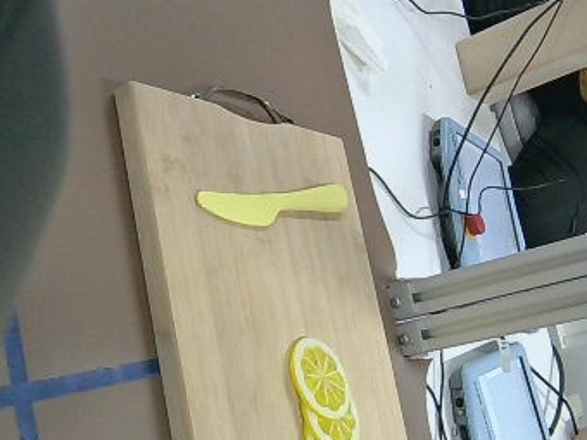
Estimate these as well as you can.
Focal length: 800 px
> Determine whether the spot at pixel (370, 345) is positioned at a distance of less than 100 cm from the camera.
yep
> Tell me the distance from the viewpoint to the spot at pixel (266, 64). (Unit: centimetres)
Estimated at 65 cm.
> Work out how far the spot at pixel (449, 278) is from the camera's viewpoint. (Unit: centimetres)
65 cm.
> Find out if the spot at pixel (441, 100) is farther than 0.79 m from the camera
yep
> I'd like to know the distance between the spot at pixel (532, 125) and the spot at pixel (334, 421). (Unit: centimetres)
~122 cm
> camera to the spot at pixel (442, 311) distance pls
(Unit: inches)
Maybe 26 in.
